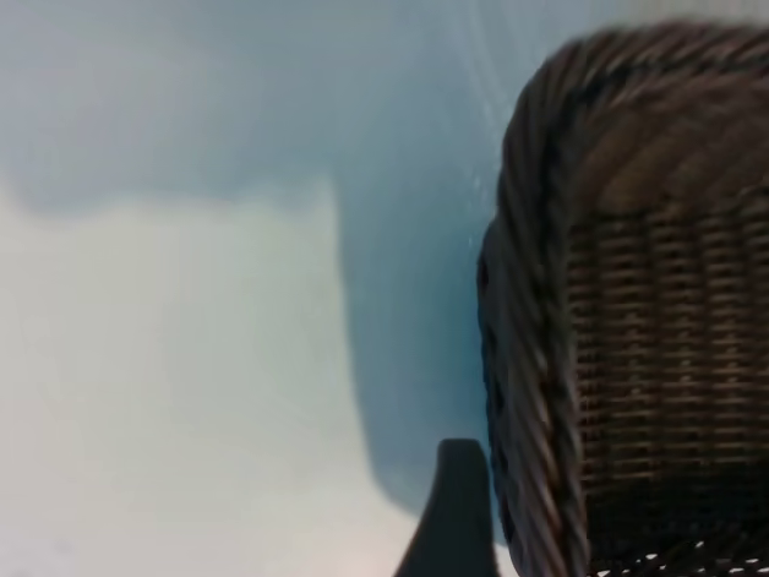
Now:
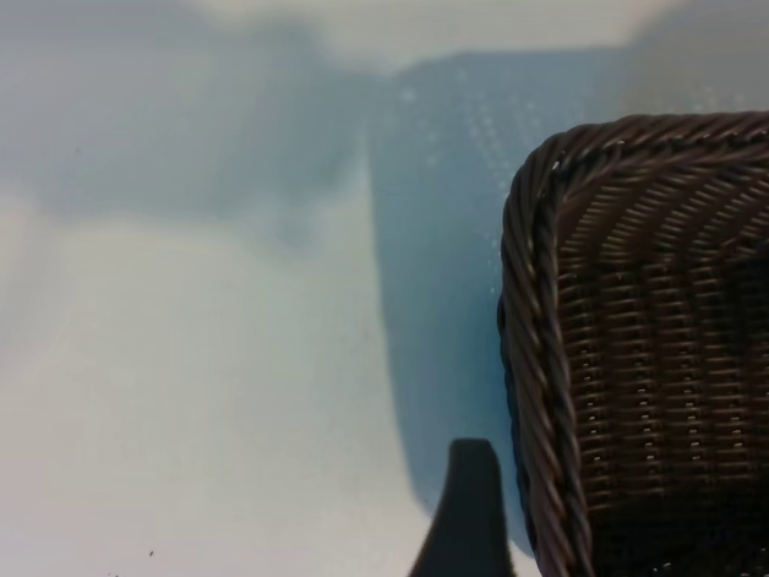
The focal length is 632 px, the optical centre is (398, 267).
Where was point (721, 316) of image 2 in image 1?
[729, 277]
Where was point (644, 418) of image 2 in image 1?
[635, 393]
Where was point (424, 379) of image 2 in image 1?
[383, 344]
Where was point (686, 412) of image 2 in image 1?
[682, 386]
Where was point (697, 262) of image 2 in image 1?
[707, 213]
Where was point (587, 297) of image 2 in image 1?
[581, 251]
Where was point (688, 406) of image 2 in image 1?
[685, 379]
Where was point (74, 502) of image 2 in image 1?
out of view
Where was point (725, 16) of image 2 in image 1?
out of view
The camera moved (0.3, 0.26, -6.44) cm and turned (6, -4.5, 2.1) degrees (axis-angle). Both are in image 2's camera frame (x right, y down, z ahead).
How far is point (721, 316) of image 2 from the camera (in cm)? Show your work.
Match in image 1: (729, 277)
Lens distortion: small
Corrected for the turn = (729, 277) rotated by (-6, 4.5, -2.1) degrees = (799, 332)
Disparity in x = 799 − 721 = 78 px
Pixels from centre = 799 − 398 = 401 px
Depth = (focal length × move right − pixels from centre × move ahead) ÷ disparity = (632 × 0.3 − 401 × (-6.44)) ÷ 78 = (189.6 − (-2582.44)) ÷ 78 = 2772.04 ÷ 78 = 35.5 cm
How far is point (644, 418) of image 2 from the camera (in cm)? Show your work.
Match in image 1: (635, 393)
Lens distortion: small
Corrected for the turn = (635, 393) rotated by (-6, 4.5, -2.1) degrees = (707, 459)
Disparity in x = 707 − 644 = 63 px
Pixels from centre = 707 − 398 = 309 px
Depth = (focal length × move right − pixels from centre × move ahead) ÷ disparity = (632 × 0.3 − 309 × (-6.44)) ÷ 63 = (189.6 − (-1989.96)) ÷ 63 = 2179.56 ÷ 63 = 34.6 cm
